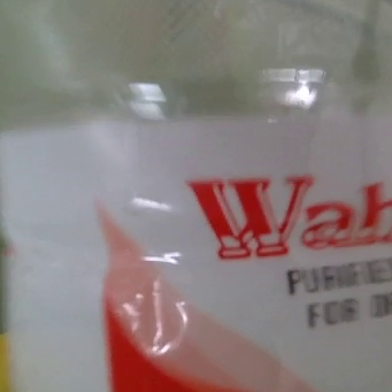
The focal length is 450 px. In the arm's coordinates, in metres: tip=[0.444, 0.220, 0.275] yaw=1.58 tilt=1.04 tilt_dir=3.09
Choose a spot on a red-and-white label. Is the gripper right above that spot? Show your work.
Red-and-white label: at (211, 277)
Where the gripper would land: (234, 342)
Offset right in the image ≈ -0.006 m
Offset up in the image ≈ -0.003 m
Image right, in the arm's axes = (cos(yaw), sin(yaw)) = (cos(1.58), sin(1.58)) = (-0.009, 1.000)
Image up, in the arm's axes = (-sin(yaw), cos(yaw)) = (-1.000, -0.009)
Move = offset right * image right + offset up * image up = -0.006 * (-0.009, 1.000) + (-0.003) * (-1.000, -0.009) = (0.003, -0.006) m
Target = tip + move = (0.444, 0.220) + (0.003, -0.006) = (0.447, 0.214) m
Length of the move = sqrt(0.003^2 + (-0.006)^2) = 0.007 m
Lined up (within 0.02 m)? 0.007 < 0.02, so yes
